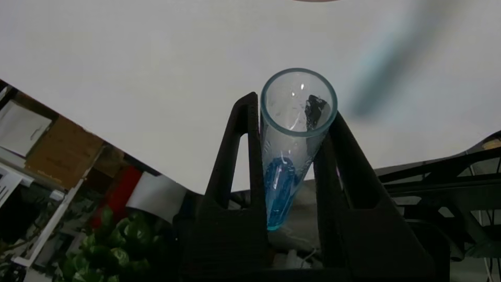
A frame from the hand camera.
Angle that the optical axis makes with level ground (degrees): 29°
